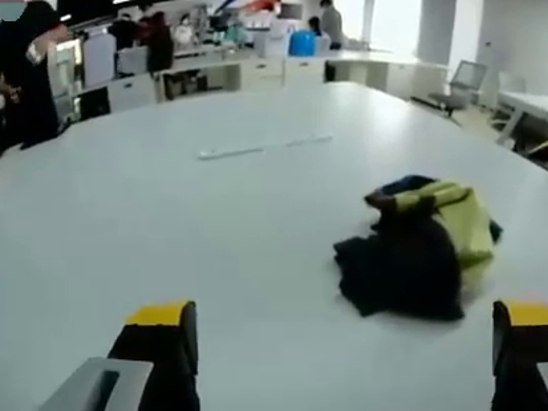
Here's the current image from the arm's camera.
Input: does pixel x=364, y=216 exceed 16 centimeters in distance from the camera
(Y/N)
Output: Y
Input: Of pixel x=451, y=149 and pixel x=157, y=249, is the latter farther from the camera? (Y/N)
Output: N
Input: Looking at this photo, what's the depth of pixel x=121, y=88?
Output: approx. 201.6 centimeters
